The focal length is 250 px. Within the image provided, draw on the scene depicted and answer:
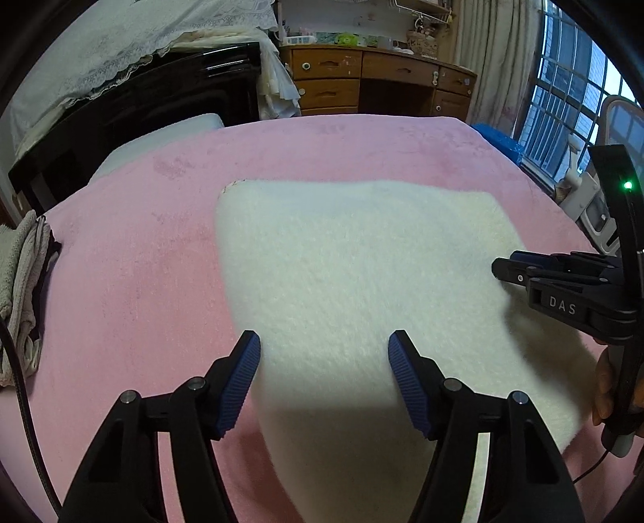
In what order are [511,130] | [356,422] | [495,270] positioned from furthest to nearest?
[511,130], [495,270], [356,422]

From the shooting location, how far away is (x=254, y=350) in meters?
0.113

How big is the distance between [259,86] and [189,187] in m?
0.799

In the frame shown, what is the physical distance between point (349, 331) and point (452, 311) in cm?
7.6

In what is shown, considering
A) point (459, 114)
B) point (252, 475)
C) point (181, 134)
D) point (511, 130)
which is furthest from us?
point (459, 114)

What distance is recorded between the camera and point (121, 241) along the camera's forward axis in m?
0.259

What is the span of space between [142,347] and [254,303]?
0.470 ft

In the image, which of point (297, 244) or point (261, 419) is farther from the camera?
point (297, 244)

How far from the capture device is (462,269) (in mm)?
171

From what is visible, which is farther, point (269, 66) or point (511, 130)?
point (511, 130)

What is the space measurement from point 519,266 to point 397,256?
103mm

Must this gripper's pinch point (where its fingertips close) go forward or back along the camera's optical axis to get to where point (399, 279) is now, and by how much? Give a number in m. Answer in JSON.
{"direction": "forward", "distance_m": 0.028}

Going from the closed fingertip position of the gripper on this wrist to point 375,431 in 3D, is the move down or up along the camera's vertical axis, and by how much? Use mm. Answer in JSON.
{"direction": "down", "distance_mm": 46}

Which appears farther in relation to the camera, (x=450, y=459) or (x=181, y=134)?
(x=181, y=134)

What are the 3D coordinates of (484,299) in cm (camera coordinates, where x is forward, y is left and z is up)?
(15.8, -12.4, -2.1)

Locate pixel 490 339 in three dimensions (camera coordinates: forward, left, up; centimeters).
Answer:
(14.2, -12.2, -4.8)

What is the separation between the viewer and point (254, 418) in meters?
0.157

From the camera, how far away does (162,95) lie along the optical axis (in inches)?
26.41

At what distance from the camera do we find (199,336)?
0.635 feet

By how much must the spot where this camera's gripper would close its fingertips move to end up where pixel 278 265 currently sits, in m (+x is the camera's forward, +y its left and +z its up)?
(0.028, 0.027, 0.039)

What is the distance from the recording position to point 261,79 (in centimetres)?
76.4

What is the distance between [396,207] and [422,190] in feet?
0.176

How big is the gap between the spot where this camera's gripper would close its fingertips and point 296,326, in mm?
15

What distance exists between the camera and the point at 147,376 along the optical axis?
167mm

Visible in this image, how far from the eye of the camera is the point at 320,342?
0.131 meters

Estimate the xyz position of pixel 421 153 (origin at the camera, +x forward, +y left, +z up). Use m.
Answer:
(0.404, -0.192, 0.226)

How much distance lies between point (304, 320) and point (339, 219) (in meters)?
0.086
